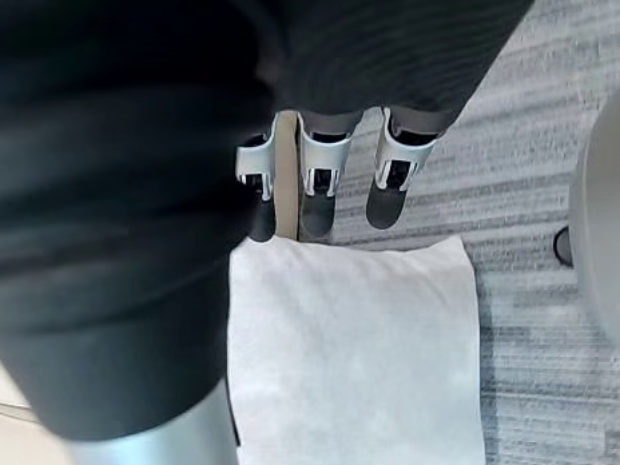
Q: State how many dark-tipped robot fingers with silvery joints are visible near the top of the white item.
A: Three such fingers are visible.
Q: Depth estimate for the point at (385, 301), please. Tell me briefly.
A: Close to 19.0 in.
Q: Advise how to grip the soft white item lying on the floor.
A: Pinch an edge or corner gently
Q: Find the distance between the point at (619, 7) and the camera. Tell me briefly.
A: That's 22.0 in.
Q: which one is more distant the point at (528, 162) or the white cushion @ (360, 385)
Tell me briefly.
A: I think the point at (528, 162).
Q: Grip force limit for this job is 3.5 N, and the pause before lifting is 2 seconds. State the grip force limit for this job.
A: 3.5 N
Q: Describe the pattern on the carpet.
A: Streaky grey and white stripes
